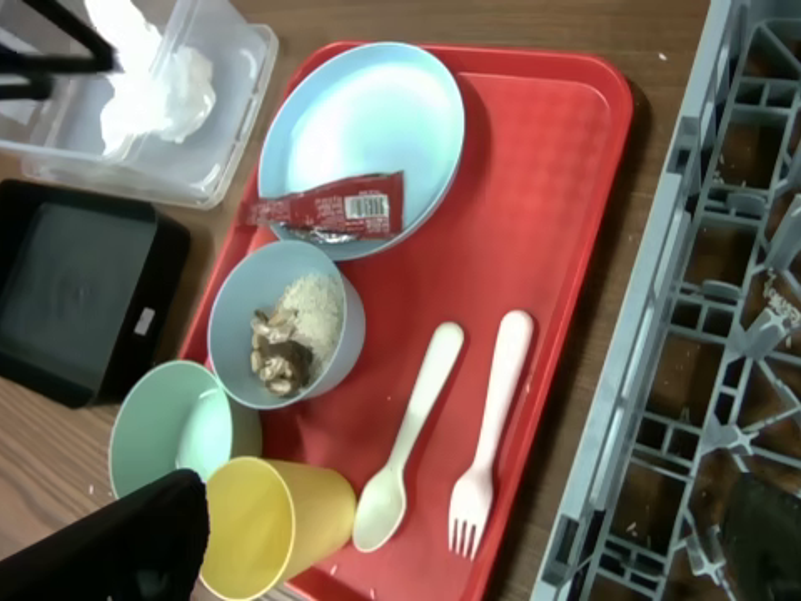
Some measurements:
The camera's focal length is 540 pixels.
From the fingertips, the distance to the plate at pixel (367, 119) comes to 39.8 cm.
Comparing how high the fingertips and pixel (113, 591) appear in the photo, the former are higher.
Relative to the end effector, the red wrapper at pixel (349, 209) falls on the left.
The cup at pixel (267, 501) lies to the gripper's left.
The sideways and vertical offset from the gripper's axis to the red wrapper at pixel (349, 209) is 8.8 cm left and 3.5 cm down.
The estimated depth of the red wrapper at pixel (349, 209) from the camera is 40.3 cm.
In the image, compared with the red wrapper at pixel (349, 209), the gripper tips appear lower.
